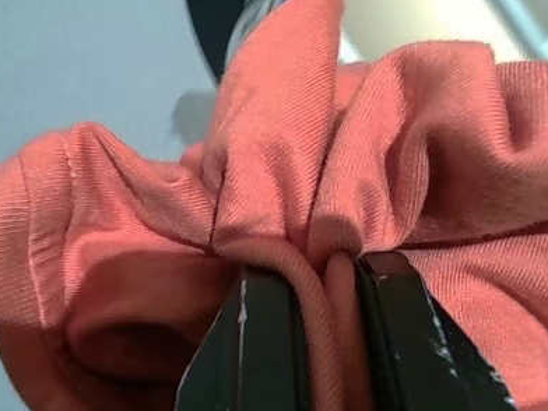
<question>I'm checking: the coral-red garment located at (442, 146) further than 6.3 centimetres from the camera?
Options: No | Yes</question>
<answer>Yes</answer>
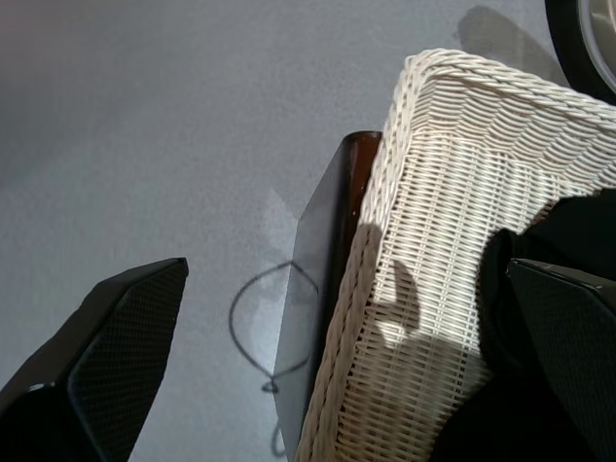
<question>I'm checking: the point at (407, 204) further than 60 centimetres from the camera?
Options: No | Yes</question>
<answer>No</answer>
